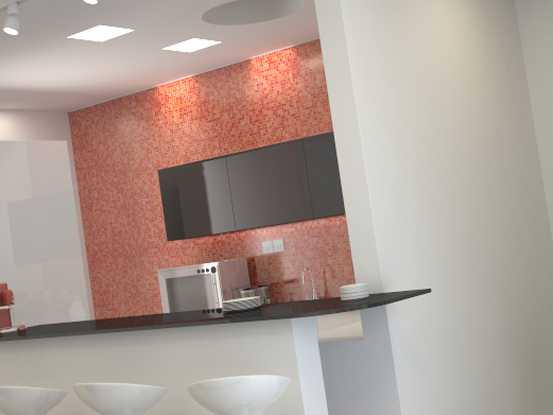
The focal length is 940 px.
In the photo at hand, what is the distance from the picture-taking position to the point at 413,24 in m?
5.49

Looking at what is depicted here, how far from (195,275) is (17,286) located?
2.03 metres

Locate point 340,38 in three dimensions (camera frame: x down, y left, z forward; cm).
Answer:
(-87, -33, 487)

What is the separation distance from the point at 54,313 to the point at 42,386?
1.33m

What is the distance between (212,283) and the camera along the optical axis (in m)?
8.05

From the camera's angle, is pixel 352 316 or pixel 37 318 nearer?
pixel 37 318

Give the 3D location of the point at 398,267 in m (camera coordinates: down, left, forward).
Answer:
(0.32, -0.64, 4.96)

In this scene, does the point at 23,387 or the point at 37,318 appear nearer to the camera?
the point at 23,387

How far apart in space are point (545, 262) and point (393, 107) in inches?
84.5

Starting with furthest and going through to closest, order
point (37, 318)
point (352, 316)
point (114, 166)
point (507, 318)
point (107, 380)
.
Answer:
point (114, 166)
point (352, 316)
point (37, 318)
point (507, 318)
point (107, 380)

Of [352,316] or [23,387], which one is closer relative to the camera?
[23,387]

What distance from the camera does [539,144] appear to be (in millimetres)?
6832

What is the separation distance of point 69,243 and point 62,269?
206 mm

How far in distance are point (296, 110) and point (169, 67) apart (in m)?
1.20

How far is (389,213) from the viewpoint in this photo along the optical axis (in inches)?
195

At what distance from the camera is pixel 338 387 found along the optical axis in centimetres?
499

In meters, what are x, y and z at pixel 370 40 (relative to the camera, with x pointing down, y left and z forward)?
(-0.90, -0.51, 5.06)

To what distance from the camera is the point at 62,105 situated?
9320 mm

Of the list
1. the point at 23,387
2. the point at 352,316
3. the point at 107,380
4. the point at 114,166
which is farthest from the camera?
the point at 114,166

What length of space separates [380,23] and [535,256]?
7.38ft

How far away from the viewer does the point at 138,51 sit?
24.3 ft

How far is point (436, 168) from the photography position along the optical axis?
5479 millimetres

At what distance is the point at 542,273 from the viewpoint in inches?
259
